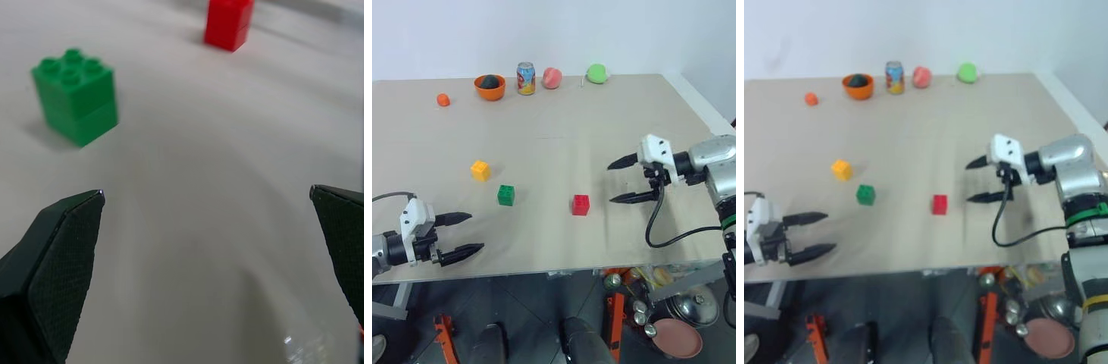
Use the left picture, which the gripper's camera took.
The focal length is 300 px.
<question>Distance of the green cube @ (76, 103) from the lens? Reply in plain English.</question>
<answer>16.2 centimeters or so.</answer>
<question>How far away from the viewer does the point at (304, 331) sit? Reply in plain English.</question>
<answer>12.2 centimeters from the camera.</answer>
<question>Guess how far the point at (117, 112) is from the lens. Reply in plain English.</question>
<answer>19.3 centimeters from the camera.</answer>
